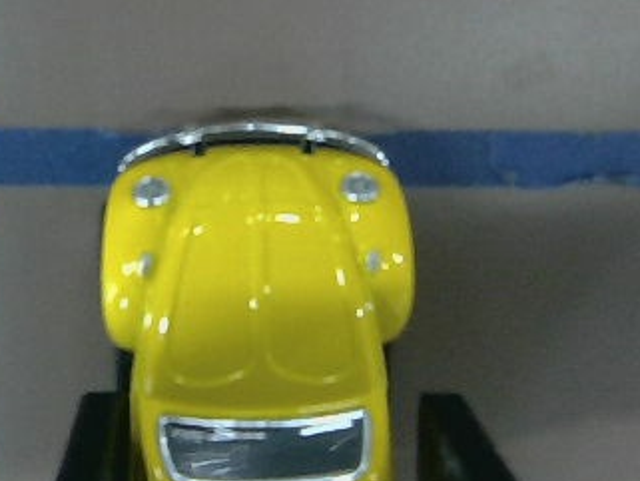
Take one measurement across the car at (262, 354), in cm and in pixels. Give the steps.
Real span ≈ 3.9 cm
Opposite edges: (128, 354), (385, 354)
Span in pixels = 385 - 128 = 257 px
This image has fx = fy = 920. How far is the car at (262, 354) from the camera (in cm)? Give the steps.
Depth = focal length × real span / span in pixels = 920 × 3.9 / 257 = 14.0 cm
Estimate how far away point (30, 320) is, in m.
0.17
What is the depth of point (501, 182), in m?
0.17
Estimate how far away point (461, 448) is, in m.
0.13
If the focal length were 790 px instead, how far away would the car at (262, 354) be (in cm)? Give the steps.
Depth = focal length × real span / span in pixels = 790 × 3.9 / 257 = 12.0 cm
